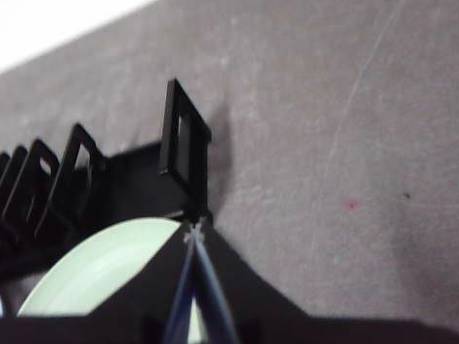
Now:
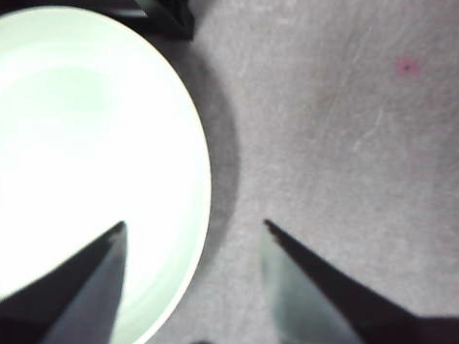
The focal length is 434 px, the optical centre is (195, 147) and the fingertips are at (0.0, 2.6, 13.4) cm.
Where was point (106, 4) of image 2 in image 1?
[158, 214]
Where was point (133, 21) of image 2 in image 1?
[175, 217]
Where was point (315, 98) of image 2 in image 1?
[299, 238]
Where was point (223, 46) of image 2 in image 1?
[233, 225]
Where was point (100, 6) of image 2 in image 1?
[154, 215]
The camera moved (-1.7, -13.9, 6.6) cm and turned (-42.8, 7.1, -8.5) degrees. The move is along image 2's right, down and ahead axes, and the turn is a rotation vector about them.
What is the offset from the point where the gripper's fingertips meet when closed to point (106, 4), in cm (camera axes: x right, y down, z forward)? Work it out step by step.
In image 1: (158, 214)
Lens distortion: small
Corrected for the turn = (158, 214) rotated by (42.8, -7.1, 8.5) degrees = (104, -161)
Shift in y = -161 - 4 = -165 px
Pixels from centre = -161 - 147 = -308 px
Depth = (focal length * move down - pixels from centre * move ahead) / shift = (434 * (-13.9) - (-308) * 6.6) / (-165) = (-6032.6 - (-2032.8)) / (-165) = -3999.8 / (-165) = 24.2 cm
Right of the camera = (x - centre x) * depth / focal length = (106 - 195) * 24.2 / 434 = -5.0 cm
Down from the camera = (y - centre y) * depth / focal length = (4 - 147) * 24.2 / 434 = -8.0 cm
From the fingertips = (right, down, depth) - fingertips = (-5.0, -8.0, 24.2) - (0.0, 2.6, 13.4) = (-5.0, -10.6, 10.8) cm
Between the fingers? no
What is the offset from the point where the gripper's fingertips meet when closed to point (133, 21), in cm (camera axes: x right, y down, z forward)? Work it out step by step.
In image 1: (175, 217)
Lens distortion: small
Corrected for the turn = (175, 217) rotated by (42.8, -7.1, 8.5) degrees = (125, -153)
Shift in y = -153 - 21 = -174 px
Pixels from centre = -153 - 147 = -300 px
Depth = (focal length * move down - pixels from centre * move ahead) / shift = (434 * (-13.9) - (-300) * 6.6) / (-174) = (-6032.6 - (-1980)) / (-174) = -4052.6 / (-174) = 23.3 cm
Right of the camera = (x - centre x) * depth / focal length = (133 - 195) * 23.3 / 434 = -3.3 cm
Down from the camera = (y - centre y) * depth / focal length = (21 - 147) * 23.3 / 434 = -6.8 cm
From the fingertips = (right, down, depth) - fingertips = (-3.3, -6.8, 23.3) - (0.0, 2.6, 13.4) = (-3.3, -9.4, 9.9) cm
Between the fingers? no
